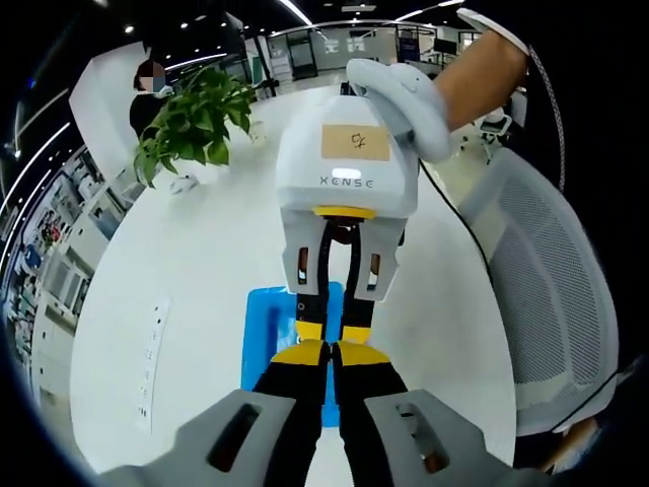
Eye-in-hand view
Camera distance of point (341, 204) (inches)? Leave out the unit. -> 3.2
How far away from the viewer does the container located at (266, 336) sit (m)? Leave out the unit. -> 0.265
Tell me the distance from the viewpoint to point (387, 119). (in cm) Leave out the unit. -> 7.7
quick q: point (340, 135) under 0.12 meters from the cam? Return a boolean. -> True
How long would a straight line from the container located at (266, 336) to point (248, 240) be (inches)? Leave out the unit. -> 7.7
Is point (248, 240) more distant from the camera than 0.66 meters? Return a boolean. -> False
